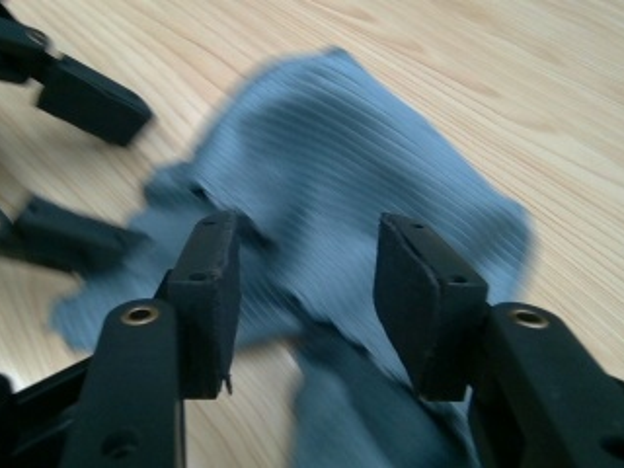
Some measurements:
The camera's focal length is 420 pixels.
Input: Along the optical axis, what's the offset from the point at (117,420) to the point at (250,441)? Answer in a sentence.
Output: From the camera, the point at (250,441) is more distant than the point at (117,420) by 8.1 centimetres.
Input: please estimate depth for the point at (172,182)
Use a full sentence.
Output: The camera's distance to the point at (172,182) comes out to 16.2 centimetres.
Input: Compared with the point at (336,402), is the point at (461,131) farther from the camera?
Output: Yes
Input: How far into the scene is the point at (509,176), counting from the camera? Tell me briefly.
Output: The scene depth at the point at (509,176) is 20.2 centimetres.
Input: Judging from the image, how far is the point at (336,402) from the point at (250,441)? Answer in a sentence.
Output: As the crow flies, the point at (336,402) to the point at (250,441) is 2.9 centimetres.
